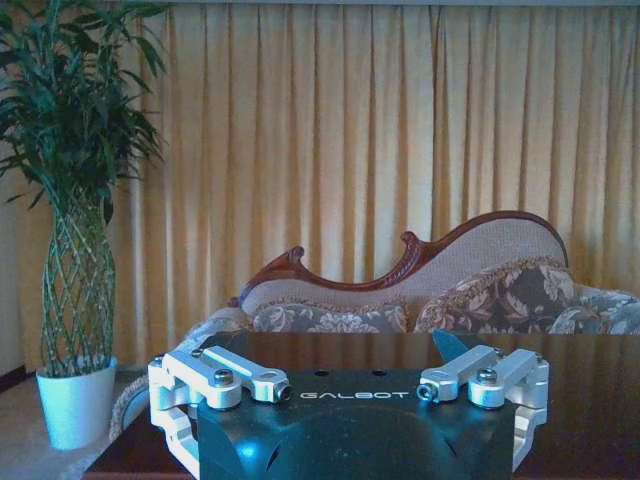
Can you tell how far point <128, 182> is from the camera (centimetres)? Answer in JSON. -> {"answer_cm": 244.2}
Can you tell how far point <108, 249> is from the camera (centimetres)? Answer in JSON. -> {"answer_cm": 189.4}
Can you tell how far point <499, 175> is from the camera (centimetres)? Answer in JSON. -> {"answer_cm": 252.3}
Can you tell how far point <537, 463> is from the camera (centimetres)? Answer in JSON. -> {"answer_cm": 39.3}
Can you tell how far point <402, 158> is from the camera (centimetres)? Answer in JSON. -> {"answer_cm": 246.6}
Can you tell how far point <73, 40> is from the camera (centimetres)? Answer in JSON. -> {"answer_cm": 181.3}
